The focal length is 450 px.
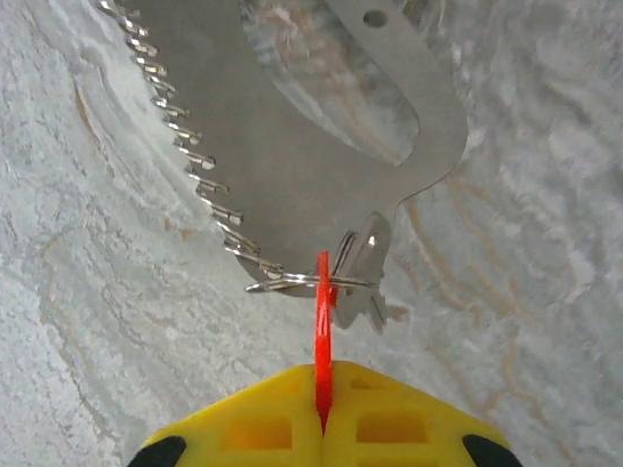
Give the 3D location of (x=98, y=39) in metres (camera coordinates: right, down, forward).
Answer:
(-0.084, -0.076, 0.173)

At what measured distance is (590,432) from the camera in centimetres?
15.8

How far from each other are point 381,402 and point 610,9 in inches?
6.55

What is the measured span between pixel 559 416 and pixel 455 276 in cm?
6.1

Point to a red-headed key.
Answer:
(322, 321)

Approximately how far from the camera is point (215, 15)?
0.166 metres

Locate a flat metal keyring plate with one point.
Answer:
(294, 115)

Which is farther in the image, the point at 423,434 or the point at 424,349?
the point at 424,349

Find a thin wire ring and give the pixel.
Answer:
[294,283]

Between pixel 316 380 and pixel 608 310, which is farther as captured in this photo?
pixel 608 310

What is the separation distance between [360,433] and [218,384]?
0.110 metres

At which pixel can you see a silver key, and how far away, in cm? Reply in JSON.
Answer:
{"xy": [368, 270], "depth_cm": 16.1}

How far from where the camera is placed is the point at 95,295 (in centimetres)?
17.4

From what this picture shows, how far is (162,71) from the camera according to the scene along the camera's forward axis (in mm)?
169

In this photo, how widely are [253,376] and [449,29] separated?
14.8 centimetres

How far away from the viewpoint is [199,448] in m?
0.063

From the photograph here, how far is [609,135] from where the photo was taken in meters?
0.156

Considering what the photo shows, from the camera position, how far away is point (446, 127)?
161 millimetres

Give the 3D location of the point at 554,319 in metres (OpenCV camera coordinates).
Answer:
(0.087, 0.031, 0.158)

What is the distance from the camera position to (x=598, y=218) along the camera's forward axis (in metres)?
0.157
